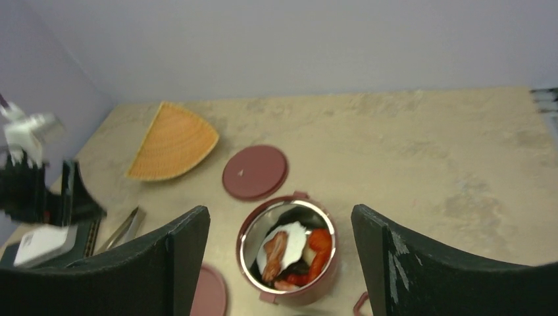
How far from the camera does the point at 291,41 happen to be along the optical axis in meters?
0.617

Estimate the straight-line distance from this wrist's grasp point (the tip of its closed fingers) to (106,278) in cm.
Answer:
9.4

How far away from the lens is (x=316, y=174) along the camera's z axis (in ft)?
1.890

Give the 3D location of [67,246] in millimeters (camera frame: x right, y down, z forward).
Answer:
(-434, 172, 565)

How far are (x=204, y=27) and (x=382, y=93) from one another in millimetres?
434

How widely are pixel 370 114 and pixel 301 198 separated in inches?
12.58

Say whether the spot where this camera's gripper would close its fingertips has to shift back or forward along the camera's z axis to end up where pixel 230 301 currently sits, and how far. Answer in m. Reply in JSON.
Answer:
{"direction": "forward", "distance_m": 0.310}

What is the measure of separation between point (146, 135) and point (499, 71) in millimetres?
816

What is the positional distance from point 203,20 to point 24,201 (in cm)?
46.9

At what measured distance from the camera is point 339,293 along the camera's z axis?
0.424 metres

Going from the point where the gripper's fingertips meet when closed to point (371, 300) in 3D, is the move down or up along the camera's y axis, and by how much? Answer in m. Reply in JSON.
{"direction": "down", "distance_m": 0.021}

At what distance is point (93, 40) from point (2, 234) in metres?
0.513

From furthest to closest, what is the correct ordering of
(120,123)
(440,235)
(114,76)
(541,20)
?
(120,123) > (114,76) > (541,20) > (440,235)

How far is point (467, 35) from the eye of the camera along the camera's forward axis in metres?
0.532

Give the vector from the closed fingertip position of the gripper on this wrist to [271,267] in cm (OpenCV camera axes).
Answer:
(-1.6, 11.6, 25.9)

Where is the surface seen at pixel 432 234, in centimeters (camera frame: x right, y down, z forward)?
(23.3, 11.6, 44.4)

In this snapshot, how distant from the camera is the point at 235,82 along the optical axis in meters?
0.736

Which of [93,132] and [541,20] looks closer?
[541,20]

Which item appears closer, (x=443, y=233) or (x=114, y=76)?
(x=443, y=233)

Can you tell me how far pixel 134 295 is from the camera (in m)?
0.071

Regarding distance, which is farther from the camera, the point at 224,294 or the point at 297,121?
the point at 297,121

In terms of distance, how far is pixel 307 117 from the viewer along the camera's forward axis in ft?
2.265

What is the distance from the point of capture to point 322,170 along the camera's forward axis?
579mm

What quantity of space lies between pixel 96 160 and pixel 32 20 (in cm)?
38.4

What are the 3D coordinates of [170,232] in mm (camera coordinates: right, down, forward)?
(-39, 25, 97)

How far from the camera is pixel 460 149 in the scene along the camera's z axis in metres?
0.530

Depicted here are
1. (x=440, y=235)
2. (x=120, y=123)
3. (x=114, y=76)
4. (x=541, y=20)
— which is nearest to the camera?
(x=440, y=235)
